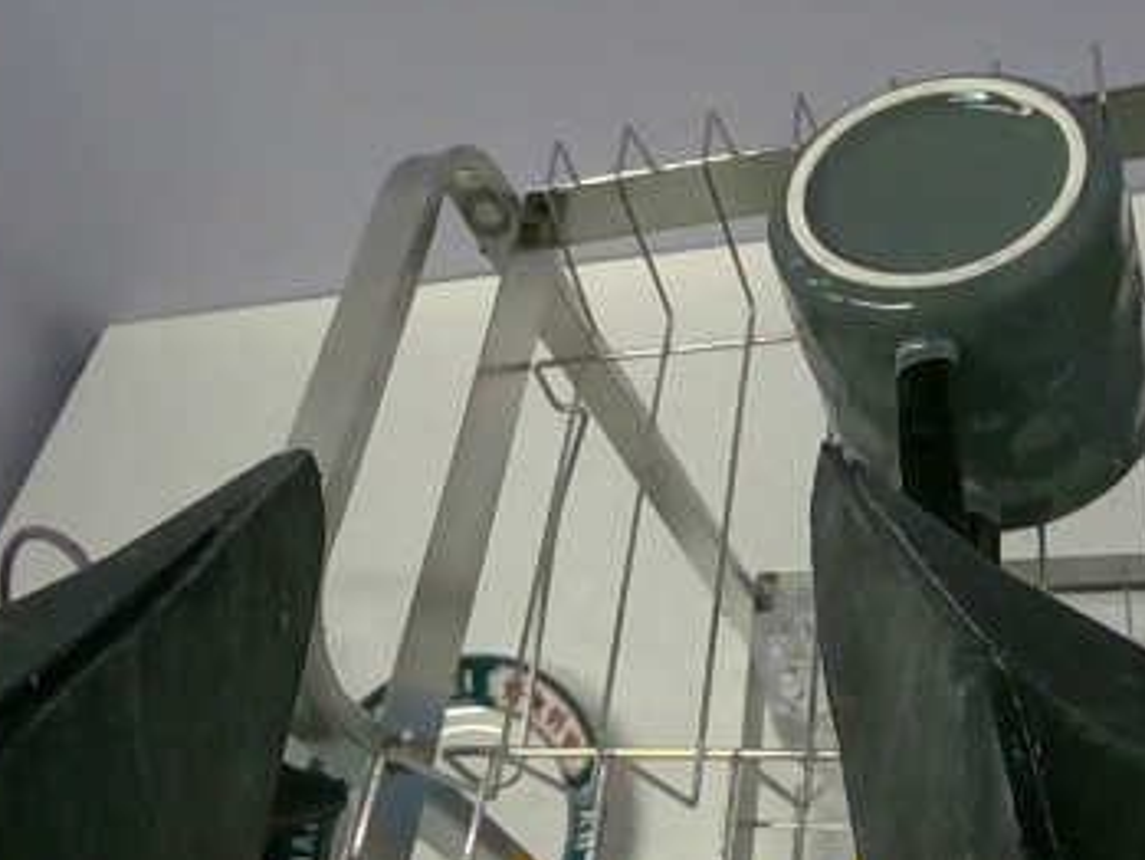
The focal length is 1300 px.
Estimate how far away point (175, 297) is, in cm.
111.8
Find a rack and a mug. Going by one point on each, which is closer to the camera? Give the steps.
Rack: at (605, 359), depth: about 49.7 cm
Mug: at (956, 221), depth: about 29.3 cm
Comparison: 29.3 < 49.7
Closer: mug
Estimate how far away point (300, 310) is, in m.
1.071
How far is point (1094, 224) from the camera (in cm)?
28.0
